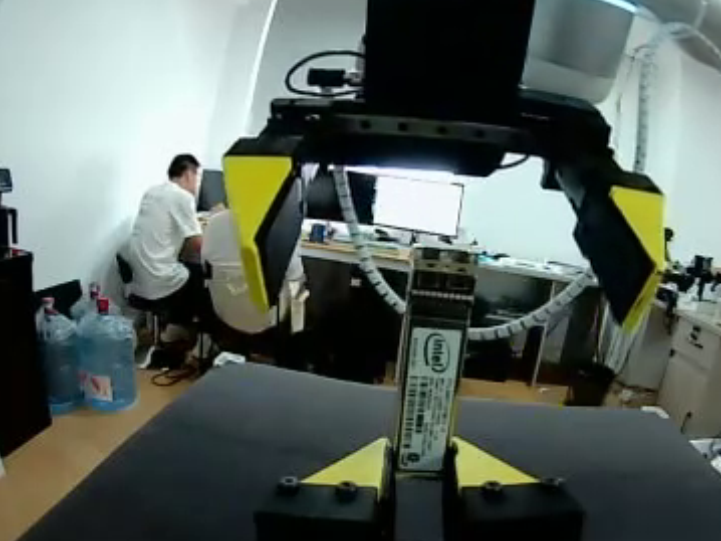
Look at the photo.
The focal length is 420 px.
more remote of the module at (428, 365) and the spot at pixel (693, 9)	the spot at pixel (693, 9)
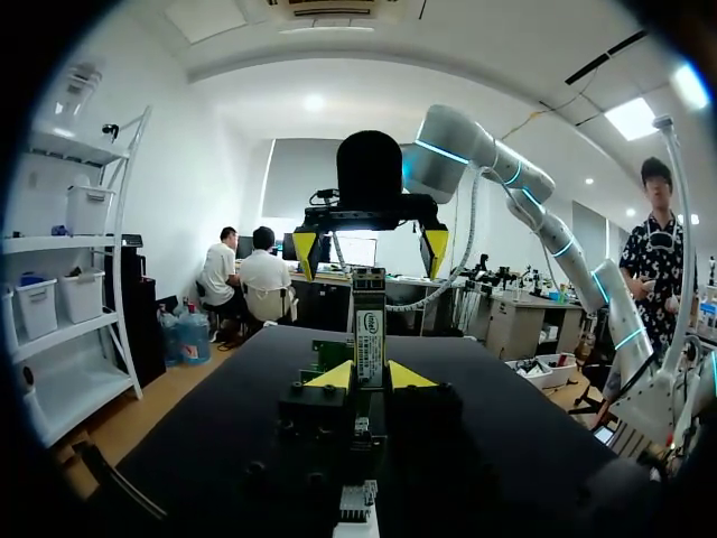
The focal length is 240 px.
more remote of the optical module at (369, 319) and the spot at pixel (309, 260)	the spot at pixel (309, 260)
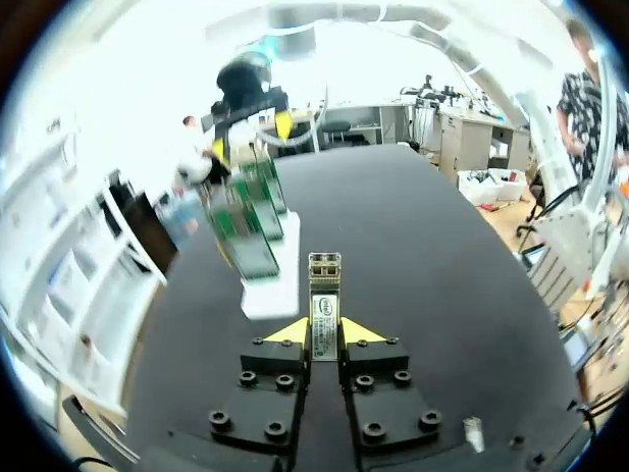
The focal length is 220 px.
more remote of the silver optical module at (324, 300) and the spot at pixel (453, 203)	the spot at pixel (453, 203)
